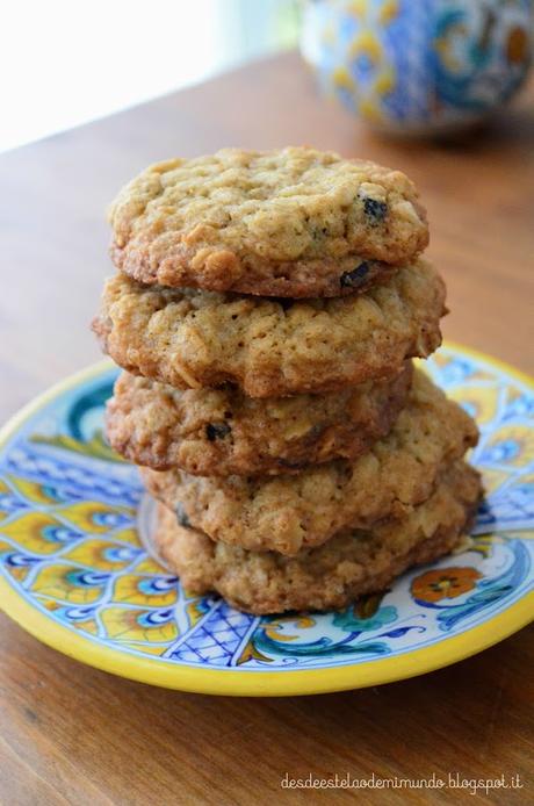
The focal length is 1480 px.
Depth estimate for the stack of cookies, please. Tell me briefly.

Roughly 30.6 cm from the viewpoint.

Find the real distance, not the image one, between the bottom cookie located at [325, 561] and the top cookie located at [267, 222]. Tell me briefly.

roughly 8.1 cm

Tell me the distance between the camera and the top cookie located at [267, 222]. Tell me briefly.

Maybe 30.4 cm.

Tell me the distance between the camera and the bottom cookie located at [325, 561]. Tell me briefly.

That's 33.6 cm.

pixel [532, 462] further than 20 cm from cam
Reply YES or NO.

YES.

